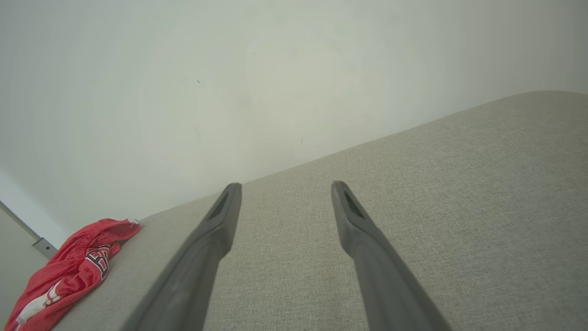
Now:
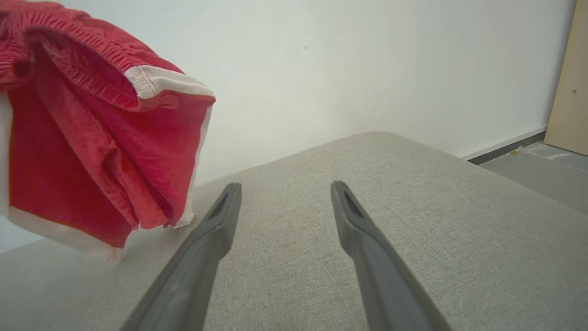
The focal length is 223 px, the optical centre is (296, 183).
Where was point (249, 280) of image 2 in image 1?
[423, 268]
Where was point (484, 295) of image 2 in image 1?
out of view
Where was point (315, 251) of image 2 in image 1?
[513, 243]
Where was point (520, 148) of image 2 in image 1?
out of view
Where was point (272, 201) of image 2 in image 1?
[423, 178]
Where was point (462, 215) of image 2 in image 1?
out of view
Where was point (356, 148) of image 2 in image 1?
[526, 112]
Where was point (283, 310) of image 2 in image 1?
[485, 312]
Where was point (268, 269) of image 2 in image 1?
[447, 259]
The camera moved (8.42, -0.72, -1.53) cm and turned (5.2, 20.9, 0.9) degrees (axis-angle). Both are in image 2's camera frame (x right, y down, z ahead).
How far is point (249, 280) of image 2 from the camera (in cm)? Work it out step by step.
In image 1: (423, 268)
Lens distortion: small
With the camera's turn undone = (423, 268) rotated by (-5.2, -20.9, -0.9) degrees = (334, 279)
Parallax in x = 334 - 249 = 85 px
Pixels from centre = 334 - 296 = 38 px
Depth = (focal length × move right - pixels from centre × move ahead) / parallax = (223 × 8.42 - 38 × (-1.53)) / 85 = (1877.66 - (-58.14)) / 85 = 1935.8 / 85 = 22.8 cm
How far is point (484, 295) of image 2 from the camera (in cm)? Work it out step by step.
In image 1: out of view, so can't triangulate
Depth by eye ≈ 16.5 cm
